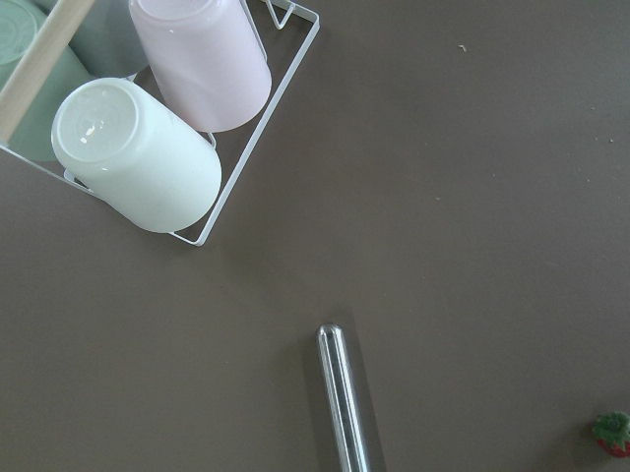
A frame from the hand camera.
> distance from camera to the point at x=364, y=340? (in meters)
0.370 m
> Distance, the point at x=364, y=340 to the point at x=324, y=442? (in meters)
0.085 m
> Would the point at x=193, y=240 be more than 0.5 m from the camera in this shot?
No
